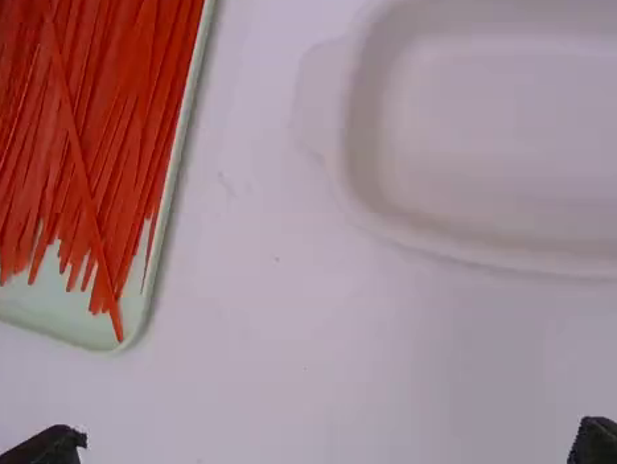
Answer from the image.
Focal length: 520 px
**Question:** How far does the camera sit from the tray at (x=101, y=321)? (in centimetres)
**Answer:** About 35.2 centimetres.

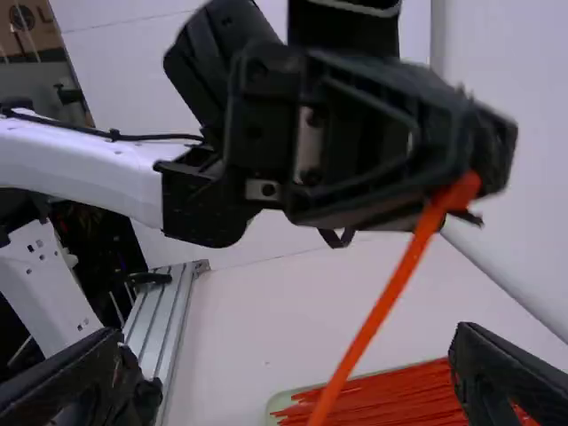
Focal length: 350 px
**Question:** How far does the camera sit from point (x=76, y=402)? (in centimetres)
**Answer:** About 8.1 centimetres.

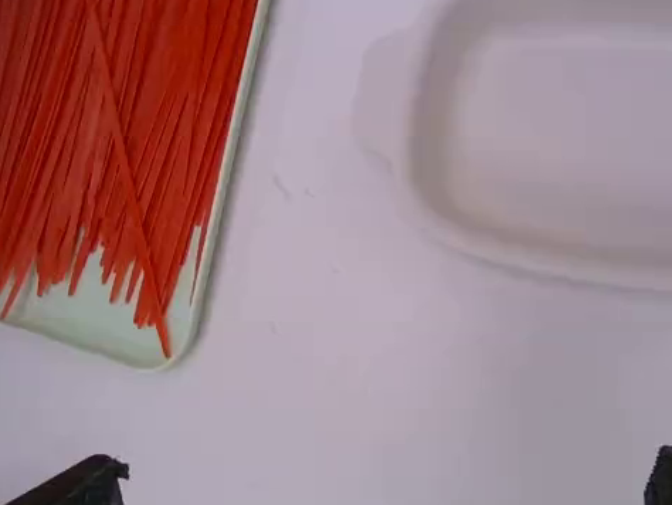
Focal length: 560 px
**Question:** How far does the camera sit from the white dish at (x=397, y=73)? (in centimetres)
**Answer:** About 27.2 centimetres.

